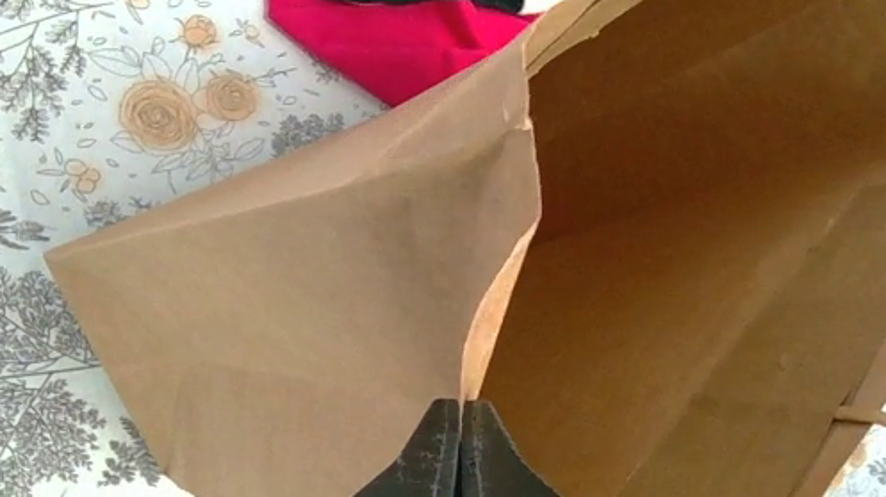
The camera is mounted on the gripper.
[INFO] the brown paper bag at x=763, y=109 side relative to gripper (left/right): Right.
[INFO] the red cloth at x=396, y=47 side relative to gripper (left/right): Left.
